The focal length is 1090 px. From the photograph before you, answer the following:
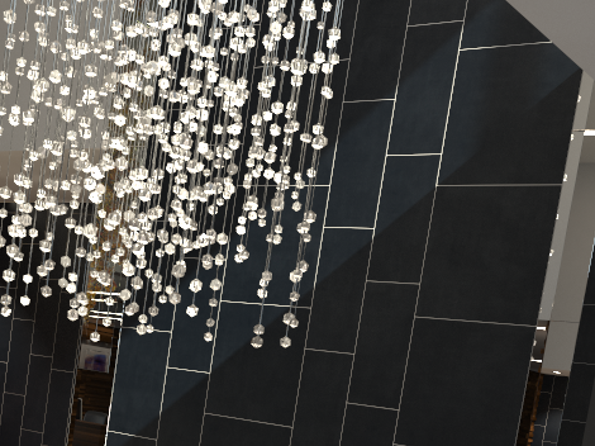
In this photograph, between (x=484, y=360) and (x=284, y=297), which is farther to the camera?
(x=284, y=297)

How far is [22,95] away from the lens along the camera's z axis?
264 inches

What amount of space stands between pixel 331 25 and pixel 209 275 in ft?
4.14

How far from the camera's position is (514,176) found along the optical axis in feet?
15.6

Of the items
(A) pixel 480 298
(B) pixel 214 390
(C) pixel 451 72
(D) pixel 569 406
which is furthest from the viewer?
(B) pixel 214 390

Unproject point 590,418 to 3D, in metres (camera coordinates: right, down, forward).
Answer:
(1.13, 0.74, 4.24)

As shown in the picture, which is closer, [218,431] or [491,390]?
[491,390]

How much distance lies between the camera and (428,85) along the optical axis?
510cm

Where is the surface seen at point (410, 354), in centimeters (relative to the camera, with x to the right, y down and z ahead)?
(50, 56, 483)

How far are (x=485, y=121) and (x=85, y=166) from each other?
1.67m

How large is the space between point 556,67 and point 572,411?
53.9 inches

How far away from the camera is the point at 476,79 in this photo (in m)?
4.96

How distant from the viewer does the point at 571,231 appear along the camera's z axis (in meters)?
4.55

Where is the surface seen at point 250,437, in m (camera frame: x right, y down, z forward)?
(-0.22, 1.00, 5.23)

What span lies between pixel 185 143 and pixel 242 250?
101 centimetres

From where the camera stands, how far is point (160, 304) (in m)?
5.75

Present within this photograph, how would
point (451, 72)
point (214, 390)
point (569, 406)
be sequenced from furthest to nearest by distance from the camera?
1. point (214, 390)
2. point (451, 72)
3. point (569, 406)

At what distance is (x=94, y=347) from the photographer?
19.6 feet

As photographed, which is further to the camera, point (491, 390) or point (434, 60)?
point (434, 60)

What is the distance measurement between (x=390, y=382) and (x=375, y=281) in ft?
1.51

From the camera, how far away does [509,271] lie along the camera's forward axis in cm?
466

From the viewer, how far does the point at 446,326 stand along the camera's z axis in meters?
4.77

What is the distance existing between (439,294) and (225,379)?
47.3 inches
